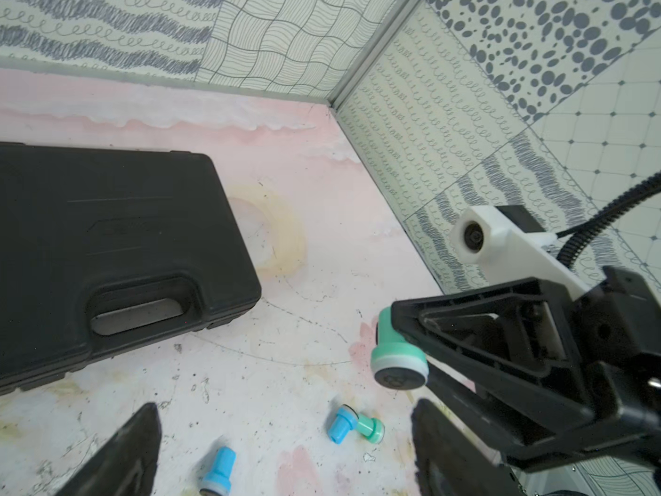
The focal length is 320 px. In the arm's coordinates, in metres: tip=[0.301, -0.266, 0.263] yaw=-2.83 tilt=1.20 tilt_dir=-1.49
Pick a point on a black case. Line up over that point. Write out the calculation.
Black case: pixel (87, 232)
Going straight down, the gripper lands at: (138, 475)
Gap right in the picture ≈ -0.096 m
Gap up in the picture ≈ 0.153 m
Picture right, in the arm's axes = (cos(yaw), sin(yaw)) = (cos(-2.83), sin(-2.83)) = (-0.952, -0.307)
Picture up, in the arm's axes = (-sin(yaw), cos(yaw)) = (0.307, -0.952)
Move = gap right × picture right + gap up × picture up = -0.096 × (-0.952, -0.307) + 0.153 × (0.307, -0.952) = (0.138, -0.116) m
New position = tip + move = (0.301, -0.266) + (0.138, -0.116) = (0.439, -0.382) m
Length of the move = √(0.138² + (-0.116)²) = 0.180 m
Lined up before the move (within 0.02 m)? 0.180 ≥ 0.02, so no
